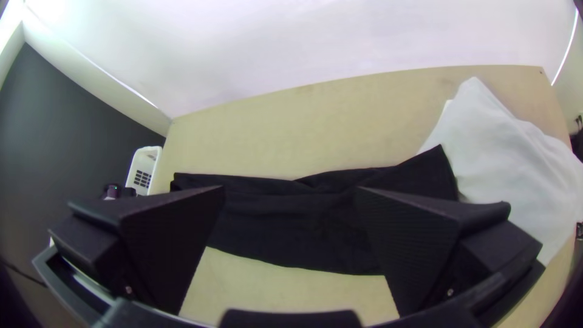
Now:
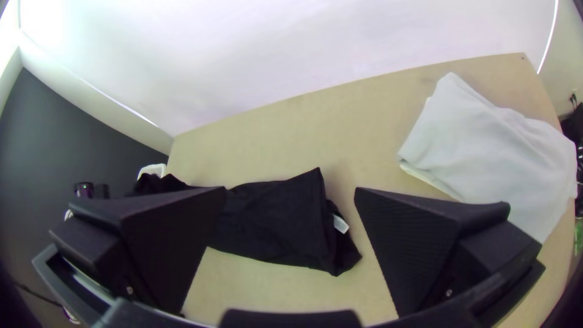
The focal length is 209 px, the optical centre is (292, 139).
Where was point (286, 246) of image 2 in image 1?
[285, 246]
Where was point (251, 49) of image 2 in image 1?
[261, 32]
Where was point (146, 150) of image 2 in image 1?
[143, 131]
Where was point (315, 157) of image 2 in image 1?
[323, 152]
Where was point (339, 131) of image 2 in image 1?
[351, 126]
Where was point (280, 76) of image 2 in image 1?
[289, 63]
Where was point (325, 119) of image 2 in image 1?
[336, 112]
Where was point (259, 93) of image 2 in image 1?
[264, 79]
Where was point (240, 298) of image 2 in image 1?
[232, 296]
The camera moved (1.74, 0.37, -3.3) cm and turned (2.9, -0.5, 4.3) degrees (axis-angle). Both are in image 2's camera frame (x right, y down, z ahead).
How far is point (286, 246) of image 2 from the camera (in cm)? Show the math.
In image 1: (285, 246)
Lens distortion: too large to triangulate
Depth by eye ~ 35.5 cm
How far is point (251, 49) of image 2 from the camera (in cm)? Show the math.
In image 1: (261, 32)
Lens distortion: too large to triangulate
Depth by eye ~ 52.4 cm
